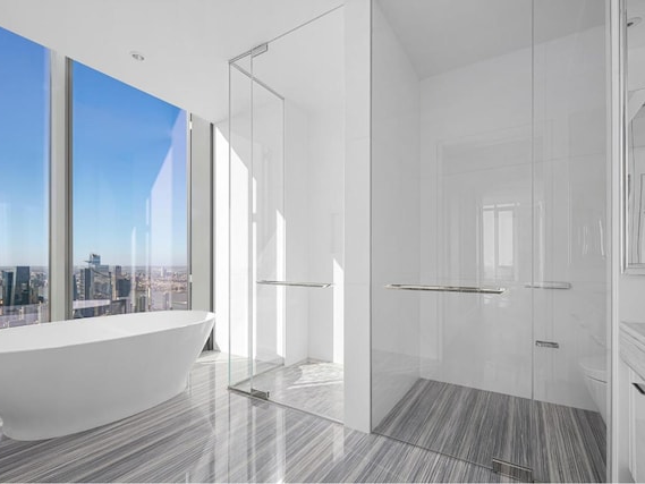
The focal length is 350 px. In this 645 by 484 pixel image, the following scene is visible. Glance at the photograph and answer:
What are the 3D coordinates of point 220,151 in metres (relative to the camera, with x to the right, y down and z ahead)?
(-1.24, -1.09, 4.19)

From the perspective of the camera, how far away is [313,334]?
2.82 meters

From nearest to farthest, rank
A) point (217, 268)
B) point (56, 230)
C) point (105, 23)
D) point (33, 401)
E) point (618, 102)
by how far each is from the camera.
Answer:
1. point (618, 102)
2. point (33, 401)
3. point (105, 23)
4. point (56, 230)
5. point (217, 268)

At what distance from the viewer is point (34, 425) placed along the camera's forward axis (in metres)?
2.09

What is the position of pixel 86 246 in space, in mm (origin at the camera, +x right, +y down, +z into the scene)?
(-2240, 43, 3252)

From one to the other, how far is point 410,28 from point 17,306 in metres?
3.60

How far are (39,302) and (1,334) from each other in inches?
20.1

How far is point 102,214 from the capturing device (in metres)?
3.41

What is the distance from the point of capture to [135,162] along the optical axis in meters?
3.73

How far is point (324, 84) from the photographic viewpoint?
8.66ft

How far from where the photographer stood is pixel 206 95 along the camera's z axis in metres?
3.54

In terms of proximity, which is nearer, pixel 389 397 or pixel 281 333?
pixel 389 397

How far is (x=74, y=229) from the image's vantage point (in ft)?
10.3

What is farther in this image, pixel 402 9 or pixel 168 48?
pixel 168 48

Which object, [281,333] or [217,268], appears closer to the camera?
[281,333]

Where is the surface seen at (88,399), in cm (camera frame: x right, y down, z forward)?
(-149, 100, 219)

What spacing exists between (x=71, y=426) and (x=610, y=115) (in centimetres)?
345

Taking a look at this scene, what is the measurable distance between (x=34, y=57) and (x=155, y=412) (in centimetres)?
310

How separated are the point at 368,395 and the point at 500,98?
1.86 meters

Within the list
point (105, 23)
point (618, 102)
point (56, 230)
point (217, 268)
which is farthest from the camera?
point (217, 268)

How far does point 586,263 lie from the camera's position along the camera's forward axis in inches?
67.4

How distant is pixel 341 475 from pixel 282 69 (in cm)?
277

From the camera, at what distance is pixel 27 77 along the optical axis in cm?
287
